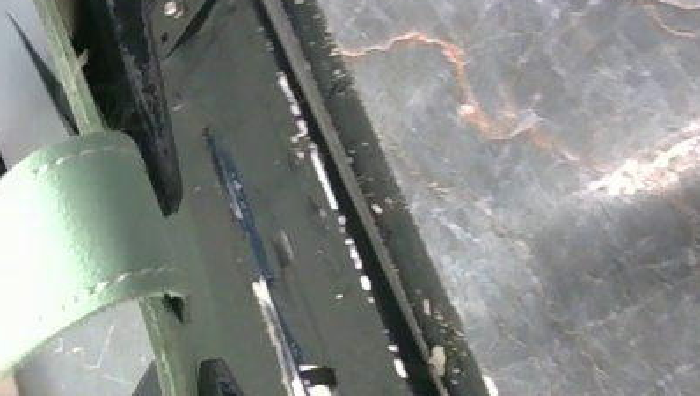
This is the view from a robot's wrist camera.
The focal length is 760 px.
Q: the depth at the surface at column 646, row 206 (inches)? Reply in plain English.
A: The range from the camera to the surface at column 646, row 206 is 10.6 inches.
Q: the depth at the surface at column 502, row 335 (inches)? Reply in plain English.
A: The range from the camera to the surface at column 502, row 335 is 11.9 inches.
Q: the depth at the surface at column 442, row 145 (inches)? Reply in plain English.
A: The range from the camera to the surface at column 442, row 145 is 12.9 inches.
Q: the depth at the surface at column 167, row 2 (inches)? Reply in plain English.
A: The range from the camera to the surface at column 167, row 2 is 18.0 inches.
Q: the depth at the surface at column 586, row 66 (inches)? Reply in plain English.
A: The range from the camera to the surface at column 586, row 66 is 11.3 inches.
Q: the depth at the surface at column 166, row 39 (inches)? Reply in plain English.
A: The range from the camera to the surface at column 166, row 39 is 18.3 inches.
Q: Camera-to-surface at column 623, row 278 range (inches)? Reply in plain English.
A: The photo places the surface at column 623, row 278 at a depth of 10.8 inches.
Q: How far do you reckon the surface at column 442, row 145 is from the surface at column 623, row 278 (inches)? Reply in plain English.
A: The distance separating the surface at column 442, row 145 and the surface at column 623, row 278 is roughly 3.6 inches.
